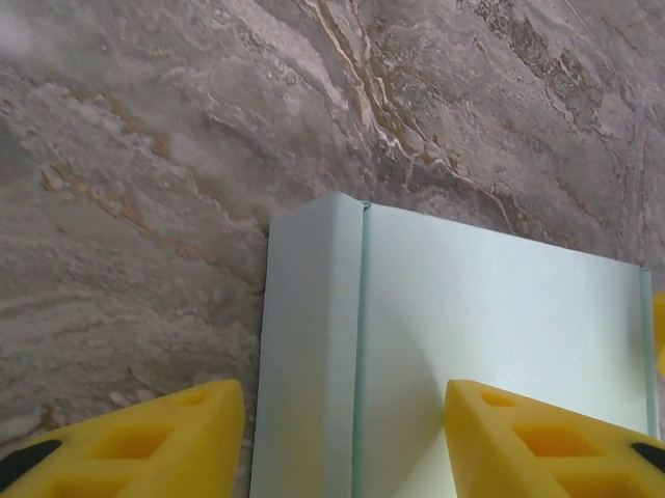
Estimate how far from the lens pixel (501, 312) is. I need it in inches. 4.5 in
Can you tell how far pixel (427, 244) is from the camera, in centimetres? 10.3 cm
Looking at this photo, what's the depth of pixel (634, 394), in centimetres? 14.8 cm
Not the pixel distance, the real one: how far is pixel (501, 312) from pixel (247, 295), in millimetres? 71 mm
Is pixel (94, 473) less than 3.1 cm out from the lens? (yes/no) no
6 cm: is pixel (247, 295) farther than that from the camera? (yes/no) yes
